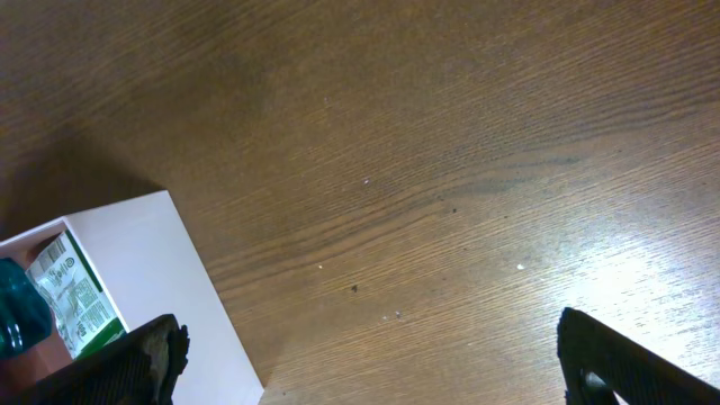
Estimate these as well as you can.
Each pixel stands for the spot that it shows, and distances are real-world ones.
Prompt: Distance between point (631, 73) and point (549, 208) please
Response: My estimate is 102 millimeters.

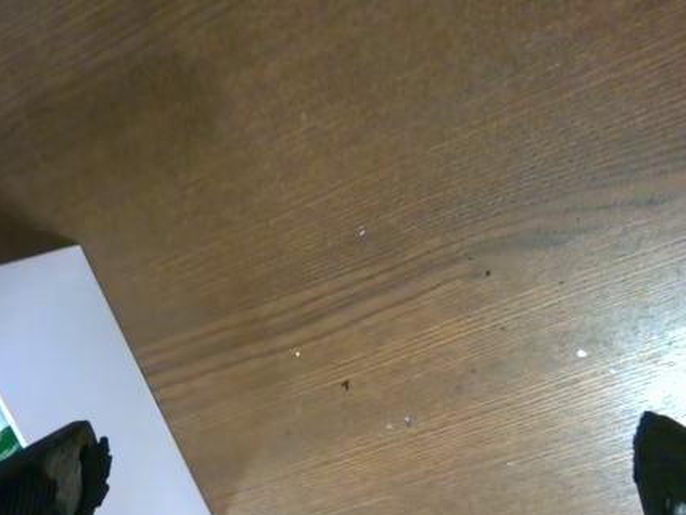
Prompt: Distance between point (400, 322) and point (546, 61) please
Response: My estimate is 148 millimeters.

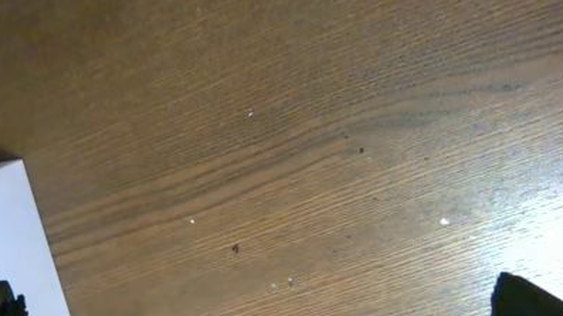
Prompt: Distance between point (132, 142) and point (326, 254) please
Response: My estimate is 137 millimeters.

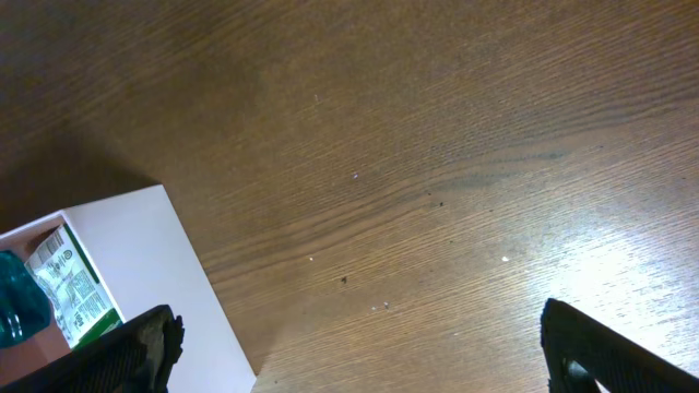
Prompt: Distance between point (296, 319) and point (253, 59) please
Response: My estimate is 211 millimeters.

